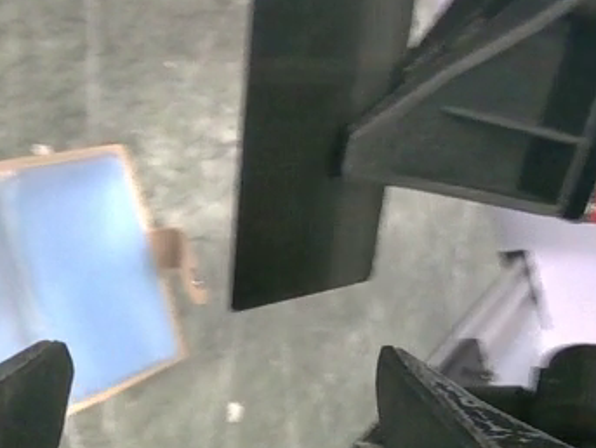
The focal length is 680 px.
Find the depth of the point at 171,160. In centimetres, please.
34.0 centimetres
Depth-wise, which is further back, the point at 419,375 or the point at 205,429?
the point at 205,429
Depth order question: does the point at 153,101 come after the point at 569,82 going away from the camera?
yes
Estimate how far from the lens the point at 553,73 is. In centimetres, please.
21.3 centimetres
